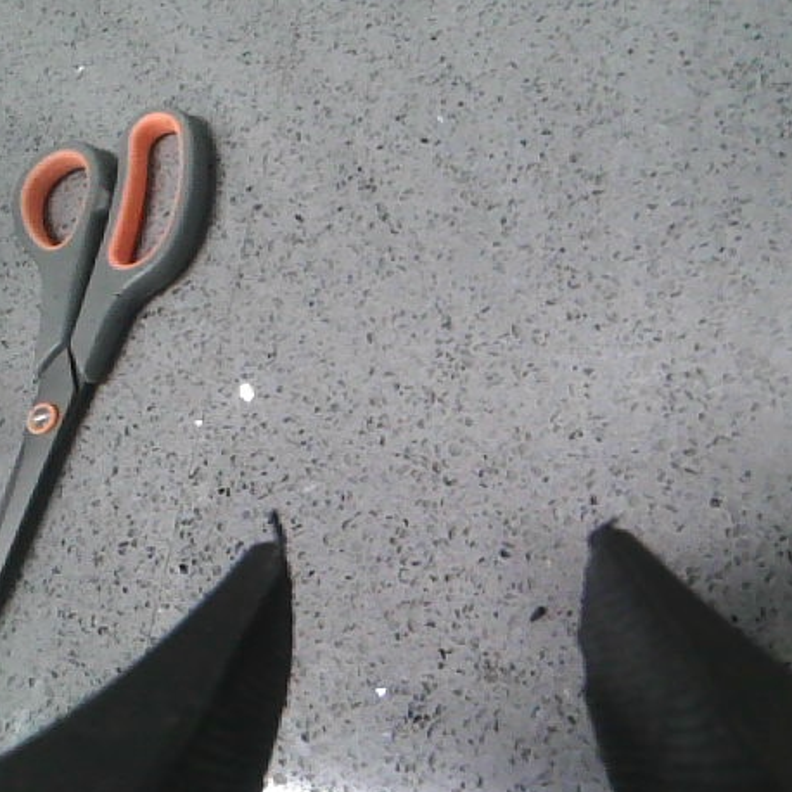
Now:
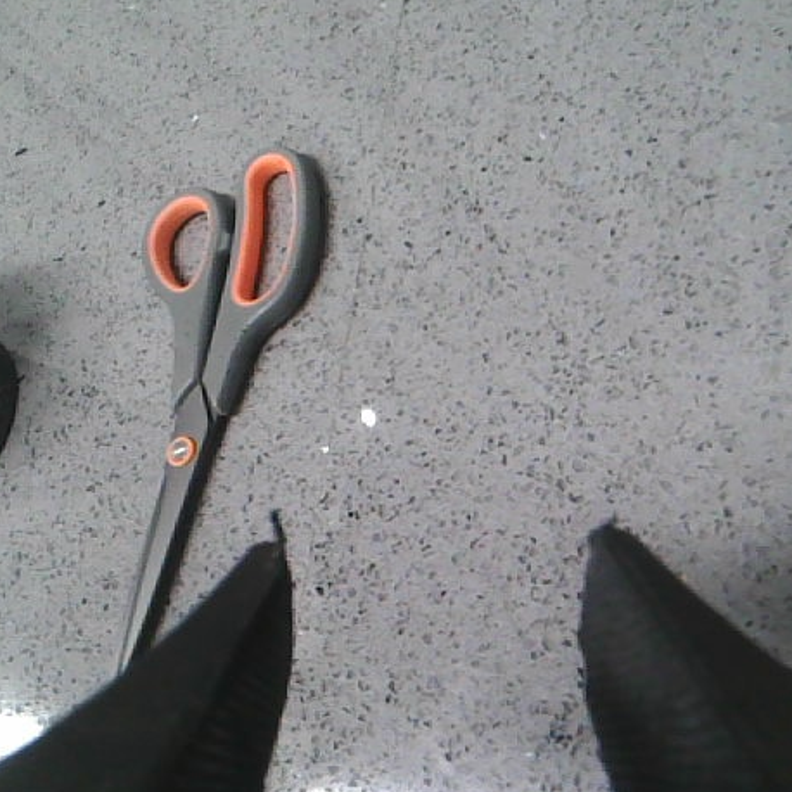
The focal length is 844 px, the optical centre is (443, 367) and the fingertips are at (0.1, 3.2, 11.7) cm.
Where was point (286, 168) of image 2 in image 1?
[174, 129]
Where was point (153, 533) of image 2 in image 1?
[6, 503]
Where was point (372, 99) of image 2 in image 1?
[270, 66]
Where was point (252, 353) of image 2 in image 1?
[126, 319]
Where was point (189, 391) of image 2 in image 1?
[55, 355]
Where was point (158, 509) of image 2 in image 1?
[13, 478]
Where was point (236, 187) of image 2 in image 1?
[119, 145]
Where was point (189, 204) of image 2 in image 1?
[67, 159]
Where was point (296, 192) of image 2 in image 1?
[183, 155]
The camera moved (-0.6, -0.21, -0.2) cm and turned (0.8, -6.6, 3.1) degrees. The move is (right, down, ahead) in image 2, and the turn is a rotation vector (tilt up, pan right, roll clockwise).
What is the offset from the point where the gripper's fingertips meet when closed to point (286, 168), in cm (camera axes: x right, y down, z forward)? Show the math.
Same point in image 1: (174, 129)
Lens distortion: small, but the parallax is too slight for a reliable depth
Estimated depth ~ 32.6 cm
Right of the camera = (x - centre x) * depth / focal length = (286 - 443) * 32.6 / 844 = -6.1 cm
Down from the camera = (y - centre y) * depth / focal length = (168 - 367) * 32.6 / 844 = -7.7 cm
From the fingertips = (right, down, depth) - fingertips = (-6.1, -7.7, 32.6) - (0.1, 3.2, 11.7) = (-6.2, -10.9, 20.9) cm
Would closing now pinch that exact spot? no
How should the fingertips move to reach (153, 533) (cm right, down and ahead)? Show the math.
Same point in image 1: (6, 503)
Lens distortion: small, but the parallax is too slight for a reliable depth
Estimated depth ~ 28.6 cm
Right of the camera = (x - centre x) * depth / focal length = (153 - 443) * 28.6 / 844 = -9.8 cm
Down from the camera = (y - centre y) * depth / focal length = (533 - 367) * 28.6 / 844 = 5.6 cm
From the fingertips = (right, down, depth) - fingertips = (-9.8, 5.6, 28.6) - (0.1, 3.2, 11.7) = (-9.9, 2.4, 16.9) cm
Would closing now pinch that exact spot? no
